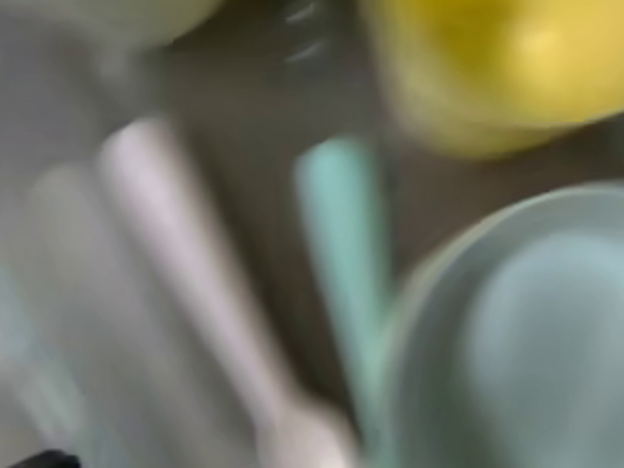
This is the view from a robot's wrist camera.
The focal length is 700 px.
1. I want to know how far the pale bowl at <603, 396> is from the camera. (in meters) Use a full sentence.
Relative to the camera, the pale bowl at <603, 396> sits at a depth of 0.194 meters.
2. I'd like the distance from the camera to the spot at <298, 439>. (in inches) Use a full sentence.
The spot at <298, 439> is at a depth of 9.3 inches.
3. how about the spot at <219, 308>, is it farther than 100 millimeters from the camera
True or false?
true
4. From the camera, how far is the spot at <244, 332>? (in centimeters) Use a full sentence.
The distance between the lens and the spot at <244, 332> is 23.8 centimeters.
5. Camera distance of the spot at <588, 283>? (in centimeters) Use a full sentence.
From the lens, the spot at <588, 283> is about 17.8 centimeters away.
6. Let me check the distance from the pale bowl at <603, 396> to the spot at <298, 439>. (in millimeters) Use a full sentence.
distance from the pale bowl at <603, 396> to the spot at <298, 439> is roughly 103 millimeters
